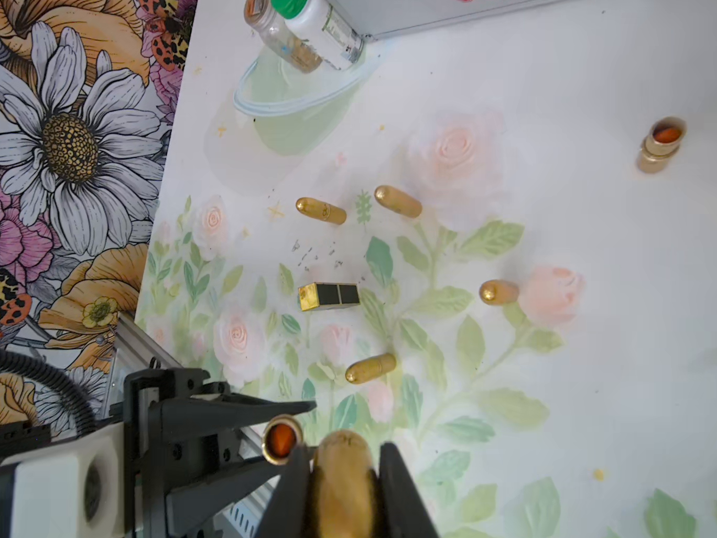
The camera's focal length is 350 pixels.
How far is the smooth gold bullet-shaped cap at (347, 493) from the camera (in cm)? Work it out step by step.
Actual size ≈ 1.4 cm
Endpoints: (313, 493), (376, 493)
Size in pixels = 376 − 313 = 63 px
Distance = focal length × actual size ÷ size in pixels = 350 × 1.4 ÷ 63 = 7.8 cm
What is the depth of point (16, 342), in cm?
59.4
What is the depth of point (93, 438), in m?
0.149
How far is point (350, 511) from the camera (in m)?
0.072
